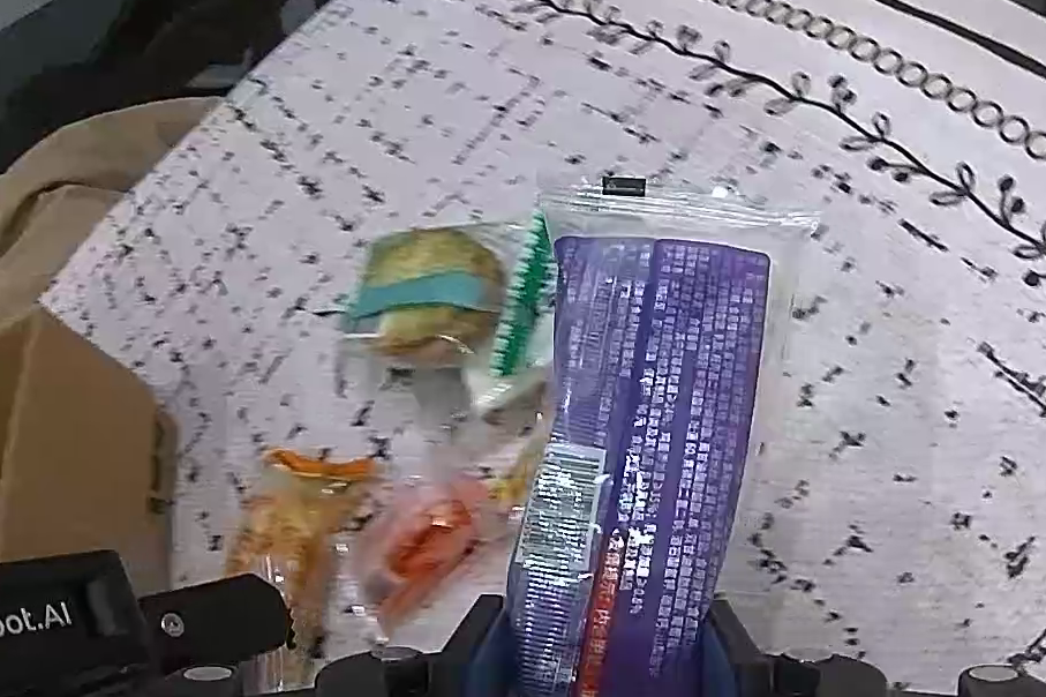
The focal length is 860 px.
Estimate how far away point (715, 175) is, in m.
0.30
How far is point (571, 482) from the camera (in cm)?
13.8
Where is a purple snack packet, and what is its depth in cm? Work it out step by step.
Position in the image: (660, 328)
Opposite edges: (533, 487), (735, 515)
Span in the image = sqrt((735 - 533)^2 + (515 - 487)^2) = 204 px
Actual span ≈ 3.3 cm
Distance from the camera = focal length * actual span / span in the image = 860 * 3.3 / 204 = 13.9 cm
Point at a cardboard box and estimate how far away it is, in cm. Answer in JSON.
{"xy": [25, 447], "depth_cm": 26.3}
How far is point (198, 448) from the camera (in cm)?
35.5
